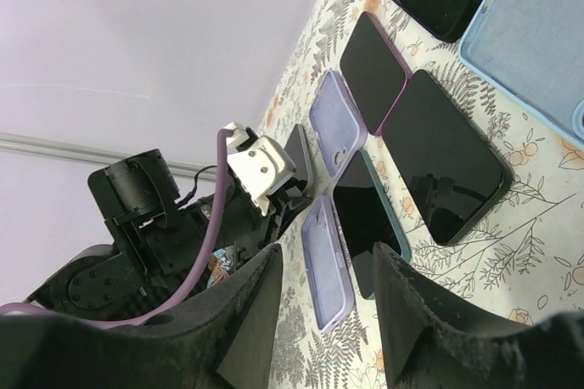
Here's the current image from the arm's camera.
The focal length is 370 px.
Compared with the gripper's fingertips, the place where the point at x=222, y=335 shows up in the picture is lower.
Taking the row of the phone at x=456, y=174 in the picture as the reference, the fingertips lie below it.
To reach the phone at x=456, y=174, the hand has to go right.
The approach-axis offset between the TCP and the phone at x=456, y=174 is 9.9 centimetres.
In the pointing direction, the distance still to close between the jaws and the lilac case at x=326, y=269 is 13.8 centimetres.
